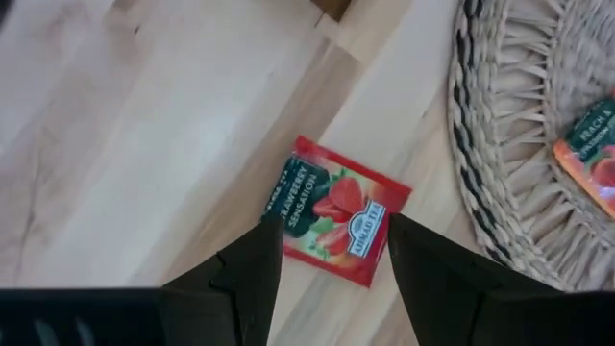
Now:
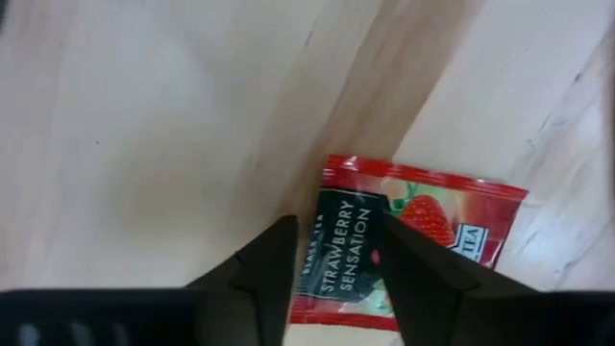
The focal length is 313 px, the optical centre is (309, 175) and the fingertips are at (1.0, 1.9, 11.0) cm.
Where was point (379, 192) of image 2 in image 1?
[323, 167]
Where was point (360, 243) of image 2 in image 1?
[307, 197]
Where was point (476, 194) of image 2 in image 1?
[381, 185]
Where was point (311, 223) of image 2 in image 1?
[280, 174]
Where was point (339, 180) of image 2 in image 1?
[300, 154]
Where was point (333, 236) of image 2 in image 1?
[291, 187]
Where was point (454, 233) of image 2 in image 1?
[364, 204]
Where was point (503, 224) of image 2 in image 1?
[395, 207]
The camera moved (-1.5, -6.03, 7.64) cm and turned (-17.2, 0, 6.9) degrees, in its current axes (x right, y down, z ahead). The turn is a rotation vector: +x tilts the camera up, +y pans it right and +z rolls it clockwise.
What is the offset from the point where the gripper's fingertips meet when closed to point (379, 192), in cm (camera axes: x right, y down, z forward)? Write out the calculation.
Match in image 1: (323, 167)
Lens distortion: small
Corrected for the turn = (323, 167) rotated by (17.2, 0, -6.9) degrees = (317, 68)
Parallax in y = 68 − 192 = -124 px
Pixels from centre = 68 − 175 = -107 px
Depth = (focal length × move down − pixels from centre × move ahead) ÷ parallax = (313 × (-6.03) − (-107) × 7.64) ÷ (-124) = (-1887.39 − (-817.48)) ÷ (-124) = -1069.91 ÷ (-124) = 8.6 cm
Right of the camera = (x − centre x) × depth ÷ focal length = (379 − 309) × 8.6 ÷ 313 = 1.9 cm
Down from the camera = (y − centre y) × depth ÷ focal length = (192 − 175) × 8.6 ÷ 313 = 0.5 cm
Offset = (right, down, depth) − fingertips = (1.9, 0.5, 8.6) − (1.0, 1.9, 11.0) = (0.9, -1.4, -2.4) cm
If I closed now, would that point be between the fingertips? no
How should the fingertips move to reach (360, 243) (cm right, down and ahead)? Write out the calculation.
Match in image 1: (307, 197)
Lens distortion: small
Corrected for the turn = (307, 197) rotated by (17.2, 0, -6.9) degrees = (304, 102)
Parallax in y = 102 − 243 = -141 px
Pixels from centre = 102 − 175 = -73 px
Depth = (focal length × move down − pixels from centre × move ahead) ÷ parallax = (313 × (-6.03) − (-73) × 7.64) ÷ (-141) = (-1887.39 − (-557.72)) ÷ (-141) = -1329.67 ÷ (-141) = 9.4 cm
Right of the camera = (x − centre x) × depth ÷ focal length = (360 − 309) × 9.4 ÷ 313 = 1.5 cm
Down from the camera = (y − centre y) × depth ÷ focal length = (243 − 175) × 9.4 ÷ 313 = 2.0 cm
Offset = (right, down, depth) − fingertips = (1.5, 2.0, 9.4) − (1.0, 1.9, 11.0) = (0.5, 0.1, -1.6) cm
If I closed now, would that point be between the fingertips? yes
